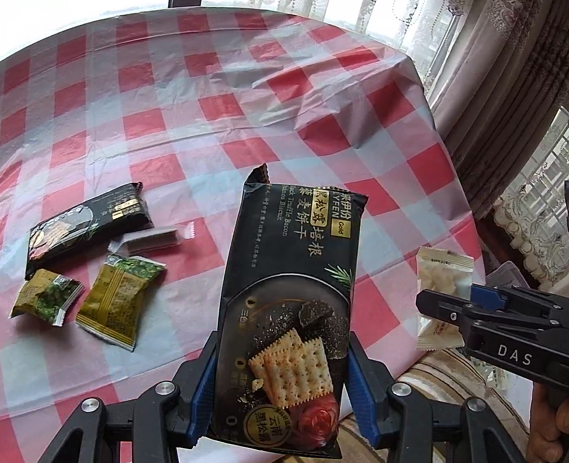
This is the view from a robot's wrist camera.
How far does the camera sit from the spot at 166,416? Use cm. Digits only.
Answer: 5.9
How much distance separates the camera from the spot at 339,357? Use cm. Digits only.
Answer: 9.2
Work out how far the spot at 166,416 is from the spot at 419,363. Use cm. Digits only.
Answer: 20.1
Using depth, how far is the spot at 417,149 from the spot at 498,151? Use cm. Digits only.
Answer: 135.3
